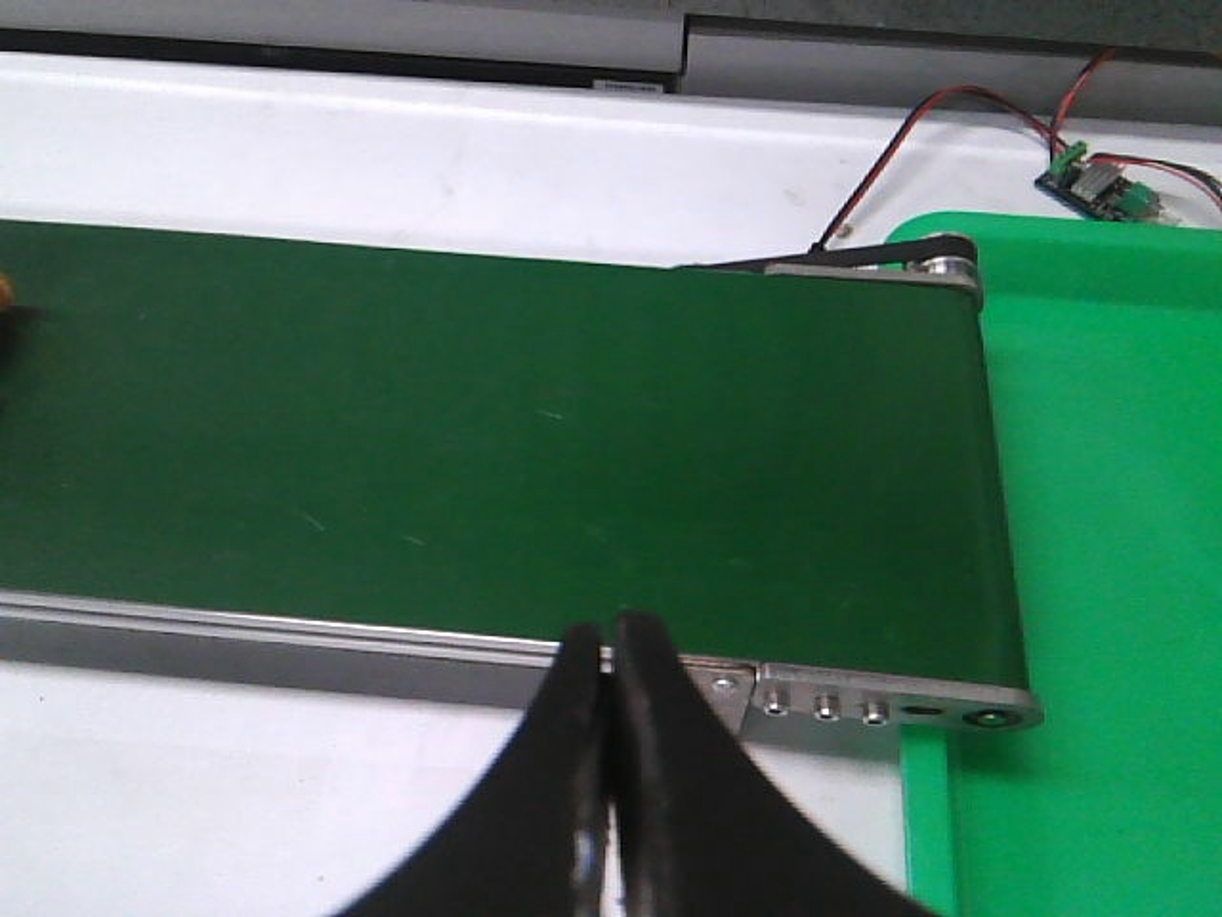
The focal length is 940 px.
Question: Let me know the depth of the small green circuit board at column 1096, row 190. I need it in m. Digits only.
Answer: 0.450

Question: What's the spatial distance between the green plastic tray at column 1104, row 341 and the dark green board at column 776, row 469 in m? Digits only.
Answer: 0.200

